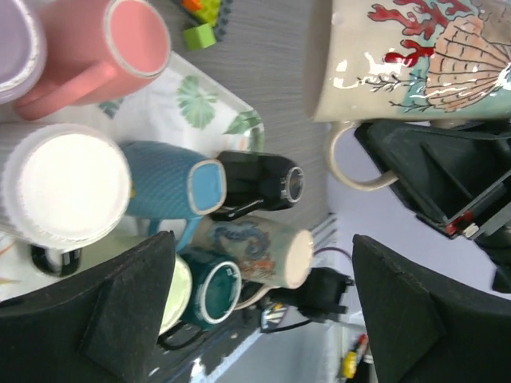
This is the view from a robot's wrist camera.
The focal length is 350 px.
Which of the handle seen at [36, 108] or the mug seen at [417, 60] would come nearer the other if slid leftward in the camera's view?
the mug
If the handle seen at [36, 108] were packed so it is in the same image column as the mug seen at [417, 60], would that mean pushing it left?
no
